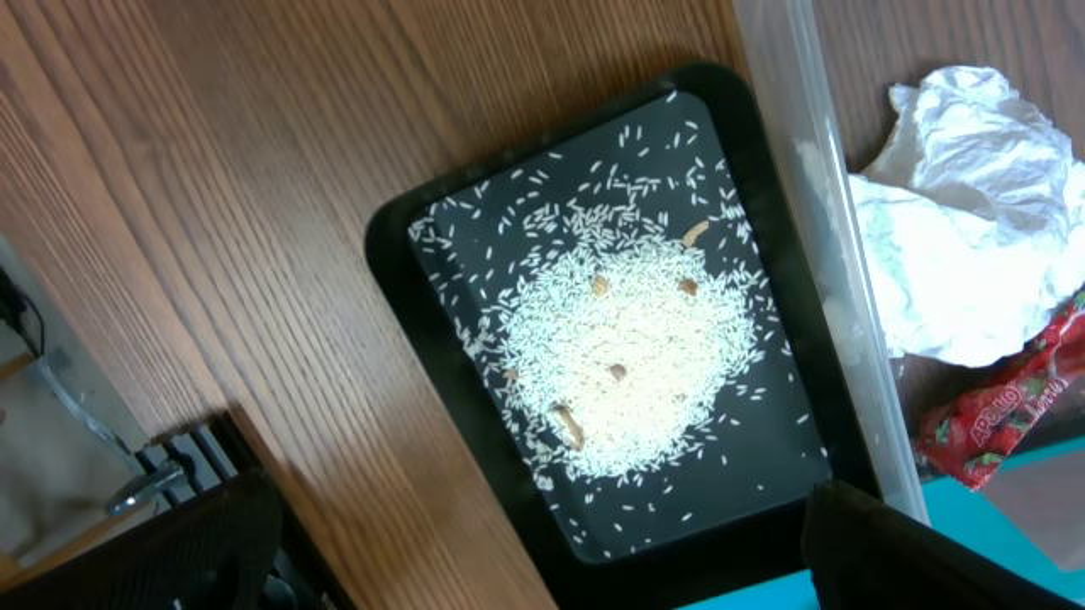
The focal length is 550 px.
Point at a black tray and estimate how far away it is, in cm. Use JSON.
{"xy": [717, 558], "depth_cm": 33.2}
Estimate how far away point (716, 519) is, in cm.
34.0
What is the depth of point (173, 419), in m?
0.341
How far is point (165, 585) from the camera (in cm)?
6.7
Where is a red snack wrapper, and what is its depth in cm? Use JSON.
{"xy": [973, 429], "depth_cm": 27.1}
